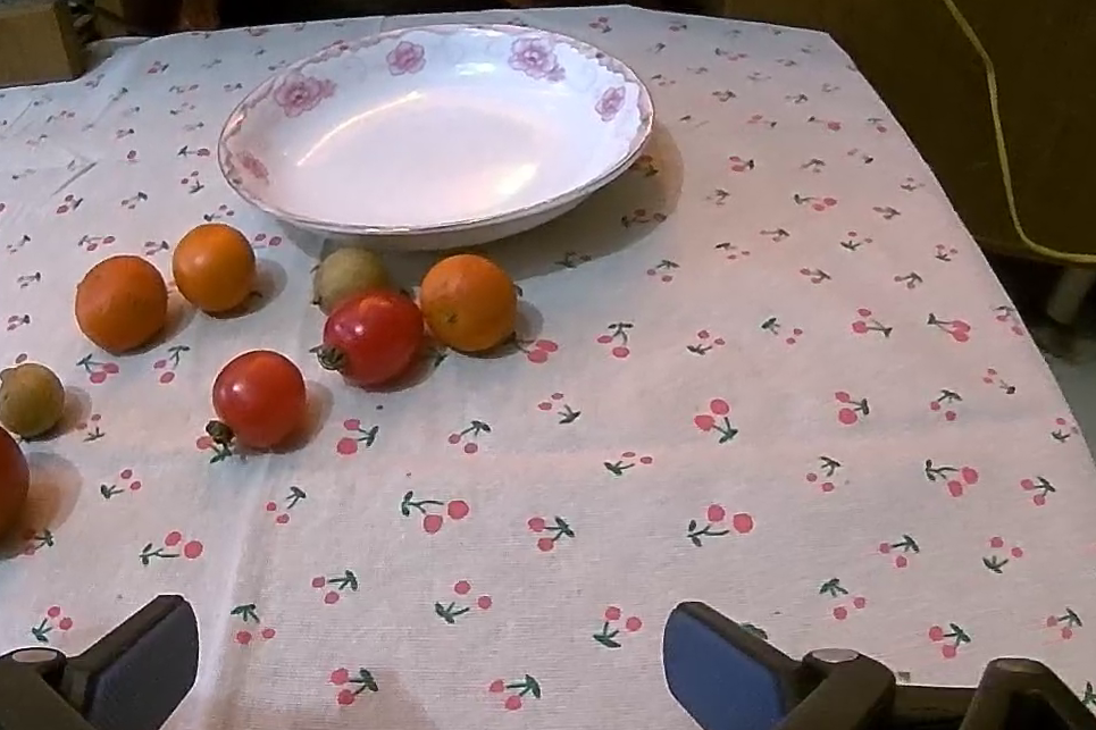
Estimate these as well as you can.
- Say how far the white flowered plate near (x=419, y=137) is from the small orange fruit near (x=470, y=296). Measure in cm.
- Approx. 13.8 cm.
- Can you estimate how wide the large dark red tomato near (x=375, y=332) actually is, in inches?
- Approx. 1.3 in.
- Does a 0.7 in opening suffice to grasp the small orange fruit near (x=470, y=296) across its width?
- No.
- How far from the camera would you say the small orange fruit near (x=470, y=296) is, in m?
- Approx. 0.269 m.
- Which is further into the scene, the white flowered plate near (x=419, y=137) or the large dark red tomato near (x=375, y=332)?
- The white flowered plate.
